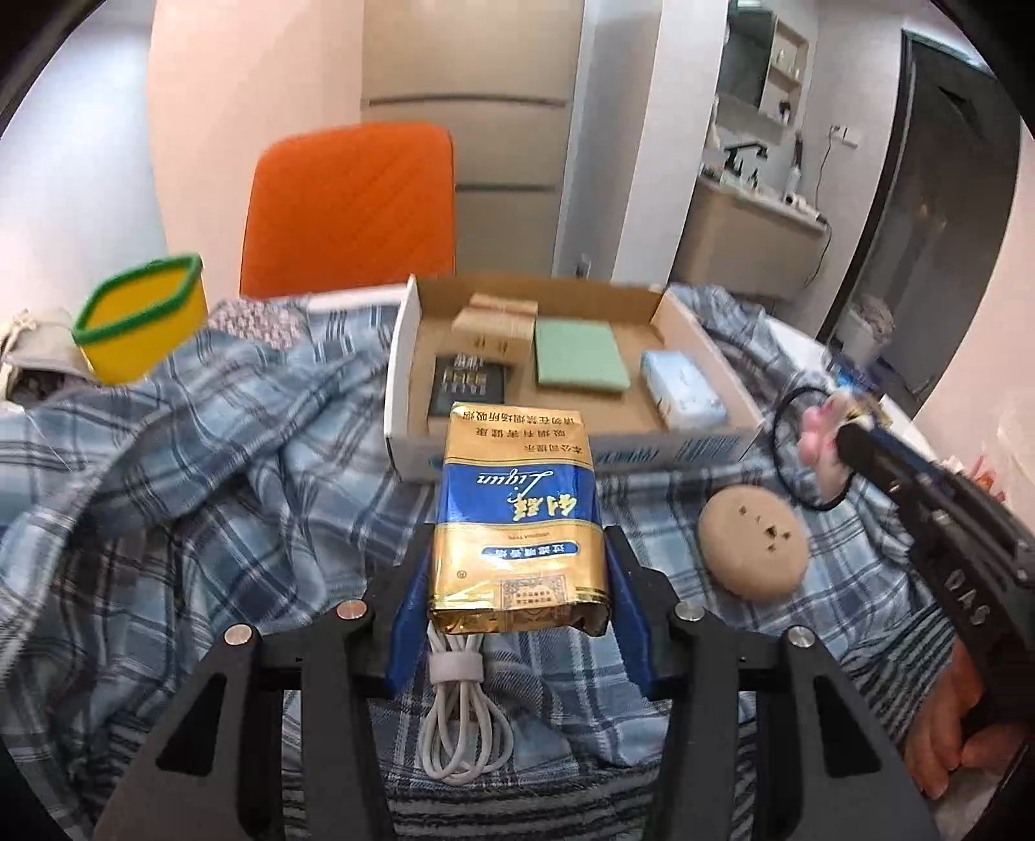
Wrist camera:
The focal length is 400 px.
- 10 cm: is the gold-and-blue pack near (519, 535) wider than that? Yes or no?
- no
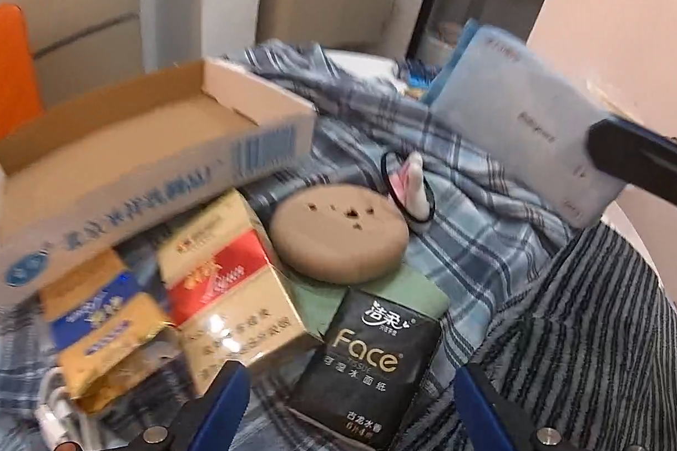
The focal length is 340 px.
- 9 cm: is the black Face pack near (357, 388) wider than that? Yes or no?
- no
